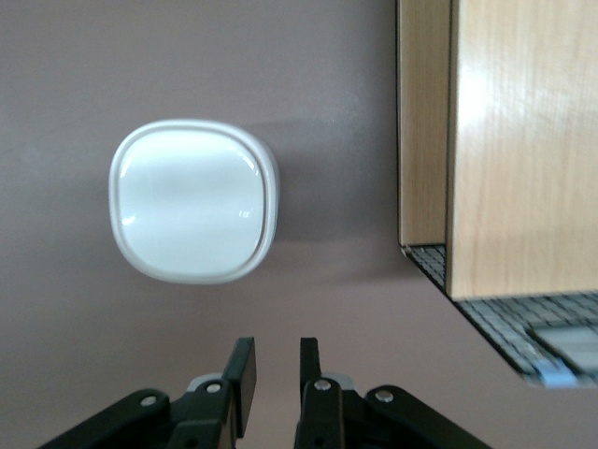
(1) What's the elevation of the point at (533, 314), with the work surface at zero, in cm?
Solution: 18 centimetres
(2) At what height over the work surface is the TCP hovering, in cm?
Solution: 28 centimetres
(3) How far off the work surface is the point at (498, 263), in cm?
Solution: 16 centimetres
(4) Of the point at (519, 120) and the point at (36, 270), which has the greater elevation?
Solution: The point at (519, 120)
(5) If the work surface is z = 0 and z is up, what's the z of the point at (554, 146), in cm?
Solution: 16 centimetres
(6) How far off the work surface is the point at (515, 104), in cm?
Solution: 16 centimetres
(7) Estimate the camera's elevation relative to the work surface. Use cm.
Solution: 42 centimetres
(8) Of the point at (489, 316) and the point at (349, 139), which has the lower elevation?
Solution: The point at (349, 139)
